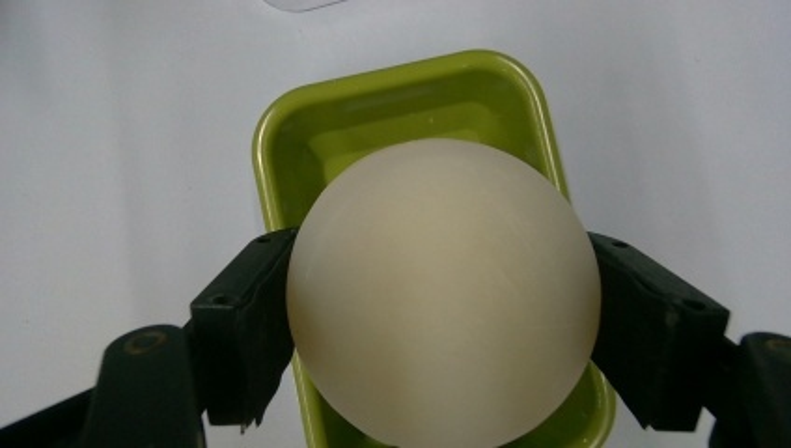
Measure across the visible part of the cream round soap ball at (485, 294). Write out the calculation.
Real span ≈ 6.2 cm
Opposite edges: (288, 294), (599, 294)
Span in the image = 599 - 288 = 311 px
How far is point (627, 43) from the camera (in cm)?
16.4
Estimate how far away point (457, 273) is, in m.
0.073
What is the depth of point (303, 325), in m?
0.079
